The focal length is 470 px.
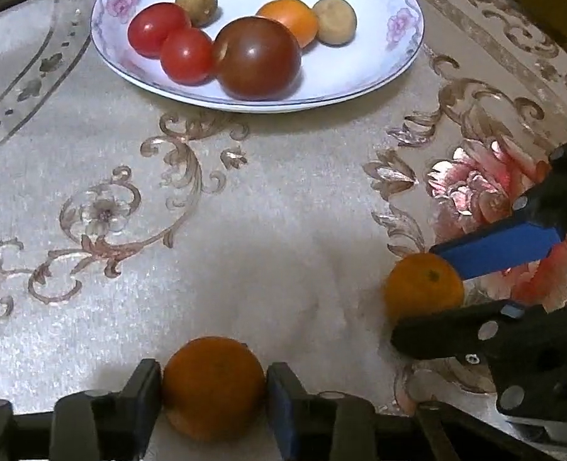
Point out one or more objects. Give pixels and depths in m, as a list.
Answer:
- dark tomato (259,58): 0.199 m
- orange fruit (288,17): 0.224 m

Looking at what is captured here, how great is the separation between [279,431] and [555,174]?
12.7cm

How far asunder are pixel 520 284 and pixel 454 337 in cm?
7.0

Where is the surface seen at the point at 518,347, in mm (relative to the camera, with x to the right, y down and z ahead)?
(64, 29, 111)

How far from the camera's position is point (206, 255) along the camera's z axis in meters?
0.189

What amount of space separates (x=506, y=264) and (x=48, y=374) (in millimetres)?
177

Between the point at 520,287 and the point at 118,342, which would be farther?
the point at 520,287

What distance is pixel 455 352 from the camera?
14.5 cm

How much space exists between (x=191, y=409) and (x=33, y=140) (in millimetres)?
163

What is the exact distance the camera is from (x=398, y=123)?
23.4cm

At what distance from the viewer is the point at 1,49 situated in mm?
248

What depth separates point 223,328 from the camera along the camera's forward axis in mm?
173

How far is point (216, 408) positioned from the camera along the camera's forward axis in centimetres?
13.6

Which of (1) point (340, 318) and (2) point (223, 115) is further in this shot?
(2) point (223, 115)

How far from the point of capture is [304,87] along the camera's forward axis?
0.233m

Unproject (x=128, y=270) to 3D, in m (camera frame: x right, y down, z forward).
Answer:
(-0.063, 0.016, 0.181)

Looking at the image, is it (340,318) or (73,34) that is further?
(73,34)

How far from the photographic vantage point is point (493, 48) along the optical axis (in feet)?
0.910
